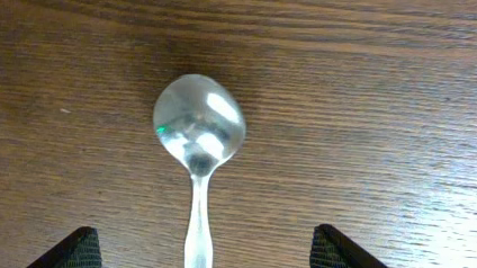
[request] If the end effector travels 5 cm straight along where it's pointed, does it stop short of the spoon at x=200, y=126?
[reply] nope
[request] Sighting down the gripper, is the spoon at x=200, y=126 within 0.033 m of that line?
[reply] yep
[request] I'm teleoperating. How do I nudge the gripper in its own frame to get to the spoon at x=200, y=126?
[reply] left: 0.1 cm, up: 2.2 cm, forward: 2.4 cm
